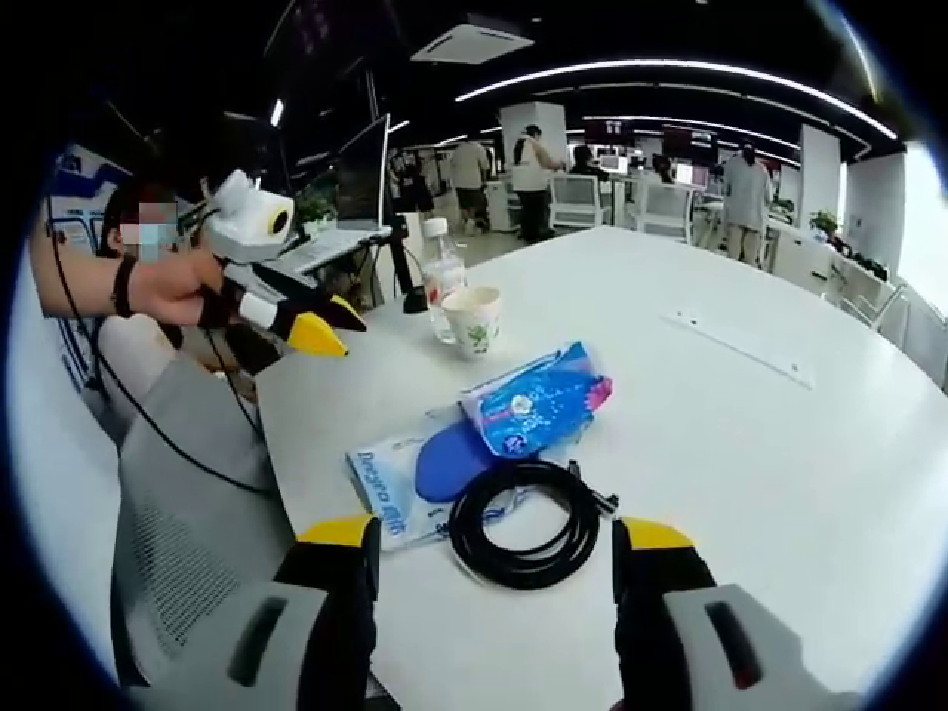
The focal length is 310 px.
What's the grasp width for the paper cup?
5.9 cm
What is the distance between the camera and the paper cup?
35.7 cm
